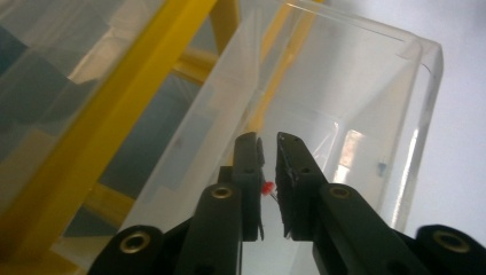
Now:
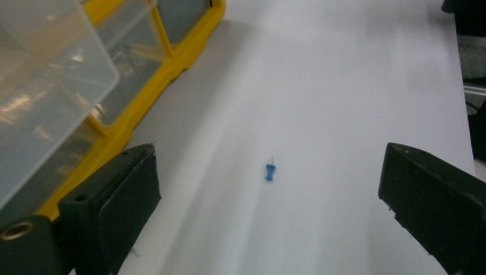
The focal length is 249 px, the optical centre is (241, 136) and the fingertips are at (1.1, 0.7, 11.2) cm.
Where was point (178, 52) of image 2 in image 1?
[293, 35]
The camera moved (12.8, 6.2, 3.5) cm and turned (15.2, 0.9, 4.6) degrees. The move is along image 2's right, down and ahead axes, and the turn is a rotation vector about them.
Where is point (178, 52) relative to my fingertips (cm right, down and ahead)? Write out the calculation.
Same point in image 1: (293, 35)
Lens distortion: small
Without the rotation = (293, 35) rotated by (-15.2, -0.9, -4.6) degrees = (280, 103)
Parallax in x = 280 − 178 = 102 px
Pixels from centre = 280 − 241 = 39 px
Depth = (focal length × move right − pixels from centre × move ahead) ÷ parallax = (249 × 12.8 − 39 × 3.5) ÷ 102 = (3187.2 − 136.5) ÷ 102 = 3050.7 ÷ 102 = 29.9 cm
Right of the camera ≈ -7.7 cm
Down from the camera ≈ -10.3 cm
From the fingertips = (right, down, depth) − fingertips = (-7.7, -10.3, 29.9) − (1.1, 0.7, 11.2) = (-8.8, -11.0, 18.7) cm
Between the fingers? no
